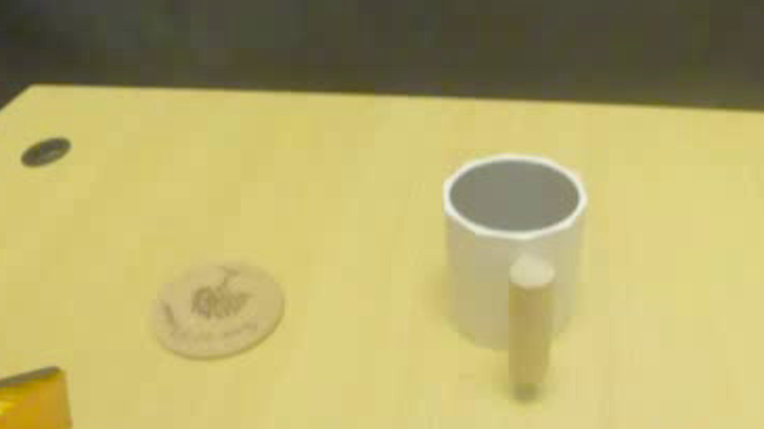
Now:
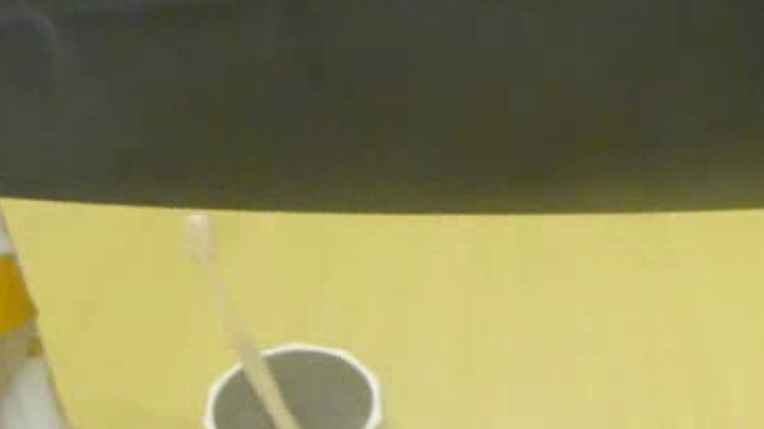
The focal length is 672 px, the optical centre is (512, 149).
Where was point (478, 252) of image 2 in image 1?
[596, 133]
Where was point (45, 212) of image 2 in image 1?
[182, 99]
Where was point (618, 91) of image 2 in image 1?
[705, 14]
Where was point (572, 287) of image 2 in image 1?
[678, 161]
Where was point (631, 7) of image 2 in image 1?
out of view
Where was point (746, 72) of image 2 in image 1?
out of view
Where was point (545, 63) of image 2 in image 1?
out of view
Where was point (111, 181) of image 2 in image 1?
[231, 83]
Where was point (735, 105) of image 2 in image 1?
out of view
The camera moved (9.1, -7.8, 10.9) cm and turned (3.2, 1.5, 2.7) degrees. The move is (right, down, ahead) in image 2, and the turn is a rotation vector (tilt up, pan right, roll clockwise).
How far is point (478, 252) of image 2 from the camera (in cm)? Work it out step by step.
Match in image 1: (596, 133)
Lens distortion: too large to triangulate
Estimated depth: about 52.7 cm
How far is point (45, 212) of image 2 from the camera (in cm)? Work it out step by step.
Match in image 1: (182, 99)
Lens distortion: too large to triangulate
Estimated depth: about 54.3 cm
